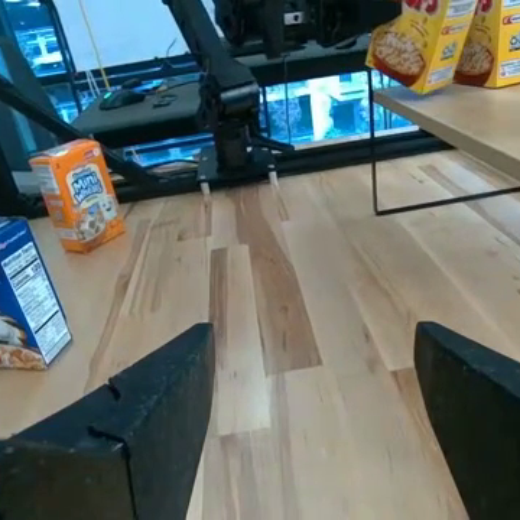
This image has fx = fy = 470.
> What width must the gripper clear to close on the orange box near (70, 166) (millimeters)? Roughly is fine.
82 mm
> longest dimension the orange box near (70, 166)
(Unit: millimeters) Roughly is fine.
128 mm
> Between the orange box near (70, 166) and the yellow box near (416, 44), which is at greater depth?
The orange box
